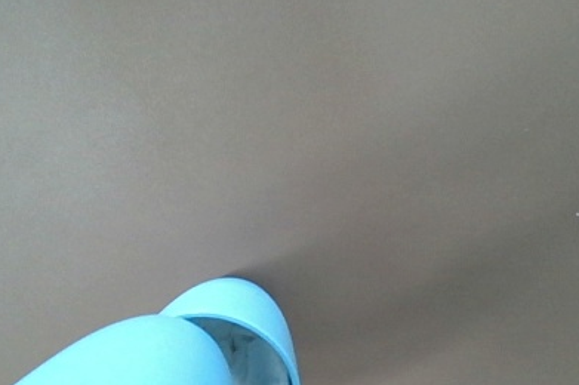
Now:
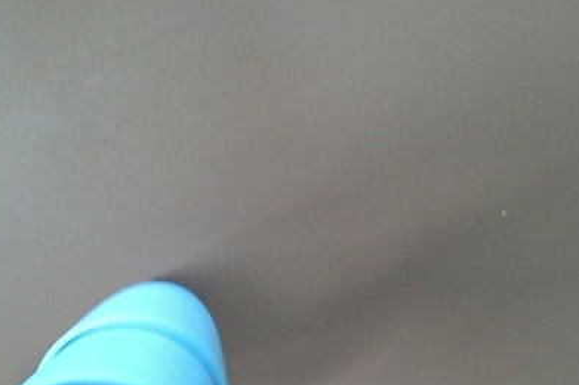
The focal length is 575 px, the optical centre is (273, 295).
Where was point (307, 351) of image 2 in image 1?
[374, 349]
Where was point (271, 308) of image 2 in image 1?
[340, 306]
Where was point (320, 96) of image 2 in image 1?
[395, 97]
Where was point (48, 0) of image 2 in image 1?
[135, 5]
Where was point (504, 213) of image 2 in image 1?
[578, 215]
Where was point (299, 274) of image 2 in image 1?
[369, 273]
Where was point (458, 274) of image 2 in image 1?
[529, 276]
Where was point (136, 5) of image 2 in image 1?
[219, 8]
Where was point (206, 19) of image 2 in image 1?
[286, 22]
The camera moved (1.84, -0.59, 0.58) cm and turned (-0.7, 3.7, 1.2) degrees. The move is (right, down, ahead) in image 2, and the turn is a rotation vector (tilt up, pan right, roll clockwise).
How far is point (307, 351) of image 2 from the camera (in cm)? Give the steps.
In image 1: (374, 349)
Lens distortion: small
With the camera's turn undone = (374, 349) rotated by (0.7, -3.7, -1.2) degrees = (337, 340)
Shift in x = 337 − 307 = 30 px
Pixels from centre = 337 − 273 = 64 px
Depth = (focal length × move right − pixels from centre × move ahead) ÷ shift = (575 × 1.84 − 64 × 0.58) ÷ 30 = (1058 − 37.12) ÷ 30 = 1020.88 ÷ 30 = 34.0 cm
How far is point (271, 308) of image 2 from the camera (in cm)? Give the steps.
In image 1: (340, 306)
Lens distortion: small
With the camera's turn undone = (340, 306) rotated by (0.7, -3.7, -1.2) degrees = (303, 298)
Shift in x = 303 − 271 = 32 px
Pixels from centre = 303 − 273 = 30 px
Depth = (focal length × move right − pixels from centre × move ahead) ÷ shift = (575 × 1.84 − 30 × 0.58) ÷ 32 = (1058 − 17.4) ÷ 32 = 1040.6 ÷ 32 = 32.5 cm
